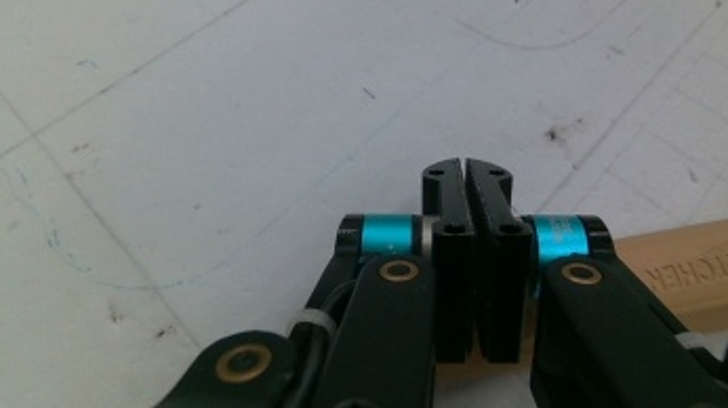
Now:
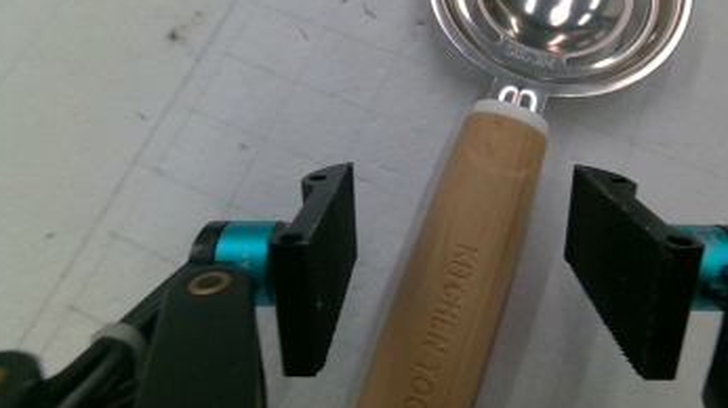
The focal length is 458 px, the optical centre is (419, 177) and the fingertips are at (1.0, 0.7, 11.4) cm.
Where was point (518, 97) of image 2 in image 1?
out of view
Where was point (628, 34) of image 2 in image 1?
out of view
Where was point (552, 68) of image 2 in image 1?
out of view
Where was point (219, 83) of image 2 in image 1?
[599, 198]
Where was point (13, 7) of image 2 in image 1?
[401, 64]
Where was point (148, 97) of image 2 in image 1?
[521, 190]
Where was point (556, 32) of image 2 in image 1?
out of view
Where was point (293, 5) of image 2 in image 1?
[681, 141]
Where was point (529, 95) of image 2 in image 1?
out of view
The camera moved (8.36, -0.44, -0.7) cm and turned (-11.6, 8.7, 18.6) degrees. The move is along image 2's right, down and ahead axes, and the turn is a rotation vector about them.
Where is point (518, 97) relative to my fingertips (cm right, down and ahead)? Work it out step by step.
Match in image 1: out of view, so can't triangulate
Estimated depth ≈ 12.2 cm
Right of the camera = (x - centre x) × depth / focal length = (518 - 419) × 12.2 / 458 = 2.6 cm
Down from the camera = (y - centre y) × depth / focal length = (97 - 177) × 12.2 / 458 = -2.1 cm
From the fingertips = (right, down, depth) - fingertips = (2.6, -2.1, 12.2) - (1.0, 0.7, 11.4) = (1.6, -2.8, 0.8) cm
Between the fingers? no
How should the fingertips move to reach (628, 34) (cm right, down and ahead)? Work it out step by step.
Match in image 1: out of view, so can't triangulate
Estimated depth ≈ 12.8 cm
Right of the camera = (x - centre x) × depth / focal length = (628 - 419) × 12.8 / 458 = 5.8 cm
Down from the camera = (y - centre y) × depth / focal length = (34 - 177) × 12.8 / 458 = -4.0 cm
From the fingertips = (right, down, depth) - fingertips = (5.8, -4.0, 12.8) - (1.0, 0.7, 11.4) = (4.8, -4.7, 1.4) cm
Between the fingers? no
